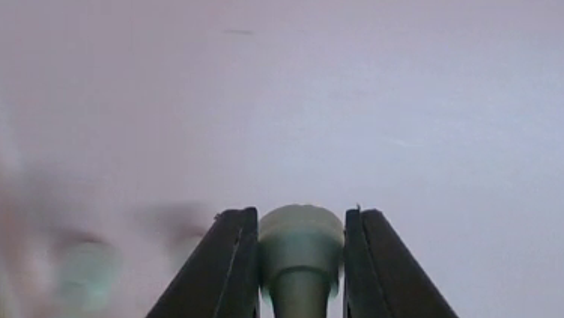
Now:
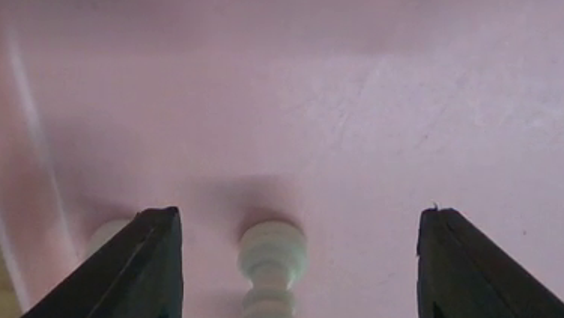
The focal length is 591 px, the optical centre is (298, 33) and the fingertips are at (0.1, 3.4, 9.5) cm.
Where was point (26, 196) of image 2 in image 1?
[7, 228]
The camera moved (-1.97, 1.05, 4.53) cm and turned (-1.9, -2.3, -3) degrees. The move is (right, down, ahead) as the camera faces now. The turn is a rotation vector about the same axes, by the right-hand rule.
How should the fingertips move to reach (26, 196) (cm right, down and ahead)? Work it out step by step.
Same point in image 1: (7, 228)
Lens distortion: small
With the camera's turn undone = (7, 228) rotated by (1.9, 2.3, 3) degrees = (30, 189)
Shift in y = 189 - 196 = -7 px, too small to triangulate
Depth ≈ 13.1 cm
Right of the camera = (x - centre x) · depth / focal length = (26 - 298) · 13.1 / 591 = -6.0 cm
Down from the camera = (y - centre y) · depth / focal length = (196 - 33) · 13.1 / 591 = 3.6 cm
Offset = (right, down, depth) - fingertips = (-6.0, 3.6, 13.1) - (0.1, 3.4, 9.5) = (-6.1, 0.2, 3.6) cm
Between the fingers? no
